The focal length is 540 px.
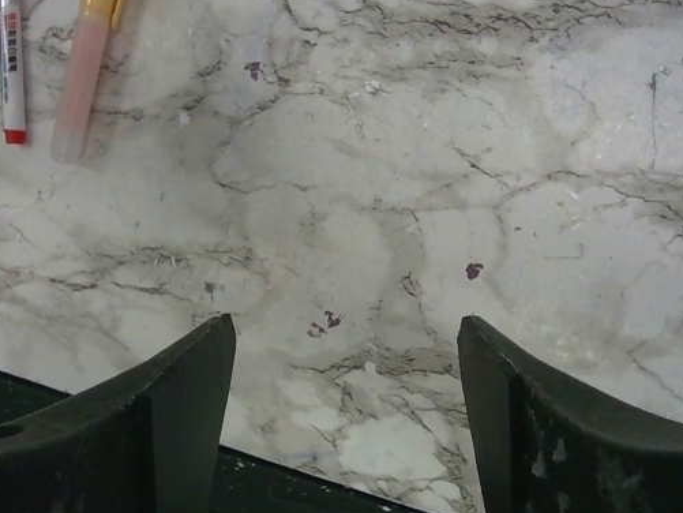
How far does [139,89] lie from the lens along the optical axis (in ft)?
0.951

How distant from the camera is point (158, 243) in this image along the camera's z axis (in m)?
0.302

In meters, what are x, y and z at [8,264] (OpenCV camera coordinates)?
(-0.196, 0.005, 0.321)

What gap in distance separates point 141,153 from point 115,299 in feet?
0.279

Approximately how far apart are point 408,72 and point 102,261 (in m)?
0.198

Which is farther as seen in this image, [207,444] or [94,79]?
[94,79]

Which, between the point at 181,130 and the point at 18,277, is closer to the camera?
the point at 181,130

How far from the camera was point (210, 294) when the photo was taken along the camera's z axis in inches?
11.84

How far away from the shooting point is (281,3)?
269mm

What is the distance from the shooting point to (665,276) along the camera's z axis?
255mm

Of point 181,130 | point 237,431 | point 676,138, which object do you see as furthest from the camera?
point 237,431

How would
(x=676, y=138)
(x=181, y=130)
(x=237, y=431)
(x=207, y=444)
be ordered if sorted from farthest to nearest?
(x=237, y=431), (x=181, y=130), (x=676, y=138), (x=207, y=444)

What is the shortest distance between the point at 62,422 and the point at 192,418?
3.8 centimetres

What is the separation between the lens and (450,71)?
259mm

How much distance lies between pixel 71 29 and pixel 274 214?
14.9 centimetres

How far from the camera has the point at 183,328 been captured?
0.307 meters

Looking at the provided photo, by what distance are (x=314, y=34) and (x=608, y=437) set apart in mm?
248

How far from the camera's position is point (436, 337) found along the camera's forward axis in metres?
0.281

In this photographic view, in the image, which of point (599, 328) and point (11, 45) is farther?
point (11, 45)

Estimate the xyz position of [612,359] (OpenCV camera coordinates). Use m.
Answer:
(0.139, 0.053, 0.266)

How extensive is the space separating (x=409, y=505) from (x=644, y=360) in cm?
15.0

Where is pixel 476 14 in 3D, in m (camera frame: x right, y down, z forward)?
(0.065, -0.116, 0.253)

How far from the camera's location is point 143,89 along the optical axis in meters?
0.289
